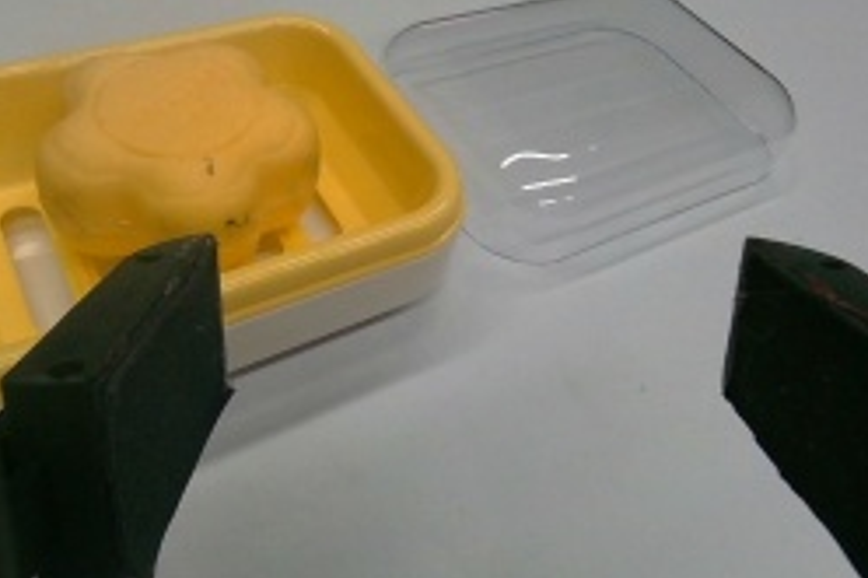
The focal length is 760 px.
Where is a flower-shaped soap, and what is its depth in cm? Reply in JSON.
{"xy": [176, 155], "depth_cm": 16.5}
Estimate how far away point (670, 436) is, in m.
0.190
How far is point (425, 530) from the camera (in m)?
0.165
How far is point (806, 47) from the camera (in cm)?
32.8
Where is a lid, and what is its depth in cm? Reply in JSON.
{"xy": [610, 117], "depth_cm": 27.4}
